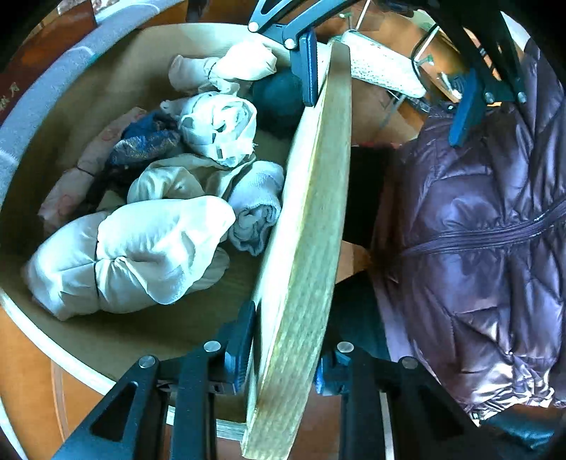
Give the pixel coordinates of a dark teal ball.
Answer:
(279,99)

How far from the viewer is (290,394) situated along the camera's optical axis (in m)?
0.073

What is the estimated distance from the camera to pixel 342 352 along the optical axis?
74 mm

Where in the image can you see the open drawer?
(170, 329)

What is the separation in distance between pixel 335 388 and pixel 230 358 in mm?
41

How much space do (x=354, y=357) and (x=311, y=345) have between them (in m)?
0.018

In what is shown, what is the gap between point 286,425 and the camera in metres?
0.069

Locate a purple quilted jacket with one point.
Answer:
[478,248]

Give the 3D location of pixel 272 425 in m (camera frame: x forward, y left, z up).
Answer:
(0.068, 0.003, -0.076)

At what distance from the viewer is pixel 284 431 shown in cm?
6.7

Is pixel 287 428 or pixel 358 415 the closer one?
pixel 358 415

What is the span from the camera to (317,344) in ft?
0.259

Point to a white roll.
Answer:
[219, 127]

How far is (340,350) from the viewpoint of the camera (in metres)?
0.076

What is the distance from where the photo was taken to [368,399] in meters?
0.050

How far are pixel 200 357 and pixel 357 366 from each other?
0.189 feet

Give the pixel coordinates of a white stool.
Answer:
(382, 67)

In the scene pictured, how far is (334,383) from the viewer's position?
0.213ft

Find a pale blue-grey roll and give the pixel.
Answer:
(255,209)

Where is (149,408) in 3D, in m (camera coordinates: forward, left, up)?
(0.045, 0.041, -0.051)

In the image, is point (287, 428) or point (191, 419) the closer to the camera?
point (191, 419)

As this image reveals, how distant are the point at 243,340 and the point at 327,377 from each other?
0.037m
